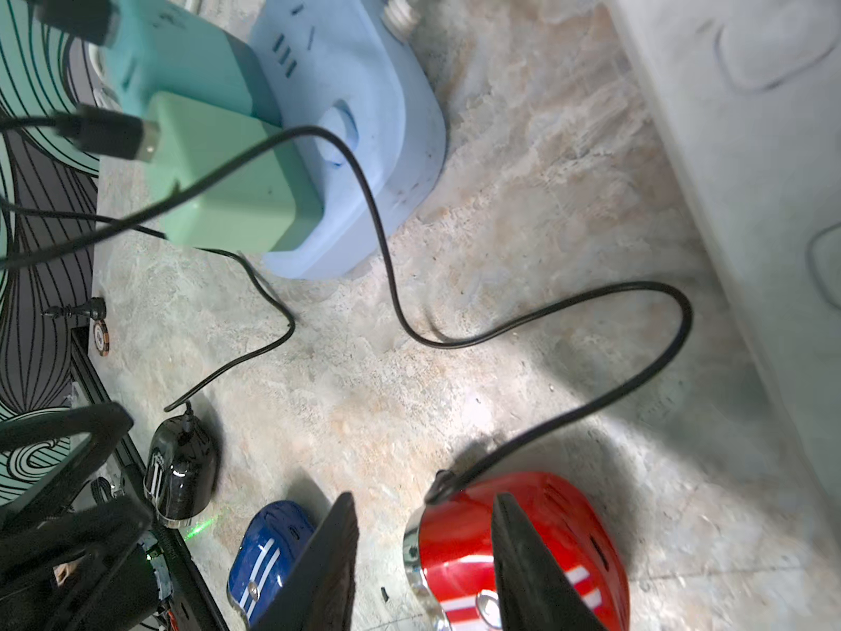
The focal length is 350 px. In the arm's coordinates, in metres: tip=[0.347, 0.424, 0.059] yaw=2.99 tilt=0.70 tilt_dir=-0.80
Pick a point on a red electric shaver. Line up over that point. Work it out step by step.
Red electric shaver: at (550, 525)
Going straight down, the gripper lands at: (487, 448)
Offset right in the image ≈ 0.028 m
Offset up in the image ≈ -0.005 m
Image right, in the arm's axes = (cos(yaw), sin(yaw)) = (cos(2.99), sin(2.99)) = (-0.989, 0.151)
Image up, in the arm's axes = (-sin(yaw), cos(yaw)) = (-0.151, -0.989)
Move = offset right · image right + offset up · image up = 0.028 · (-0.989, 0.151) + (-0.005) · (-0.151, -0.989) = (-0.027, 0.009) m
Target = tip + move = (0.347, 0.424) + (-0.027, 0.009) = (0.320, 0.433) m
Length of the move = √((-0.027)² + 0.009²) = 0.028 m
Lined up before moving (within 0.02 m)? 0.028 ≥ 0.02, so no
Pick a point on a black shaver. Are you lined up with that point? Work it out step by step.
Black shaver: at (182, 470)
Going straight down, the gripper lands at: (487, 448)
Offset right in the image ≈ -0.223 m
Offset up in the image ≈ -0.064 m
Image right, in the arm's axes = (cos(yaw), sin(yaw)) = (cos(2.99), sin(2.99)) = (-0.989, 0.151)
Image up, in the arm's axes = (-sin(yaw), cos(yaw)) = (-0.151, -0.989)
Move = offset right · image right + offset up · image up = -0.223 · (-0.989, 0.151) + (-0.064) · (-0.151, -0.989) = (0.230, 0.030) m
Target = tip + move = (0.347, 0.424) + (0.230, 0.030) = (0.577, 0.454) m
Length of the move = √(0.230² + 0.030²) = 0.232 m
Lined up (within 0.02 m)? 0.232 ≥ 0.02, so no
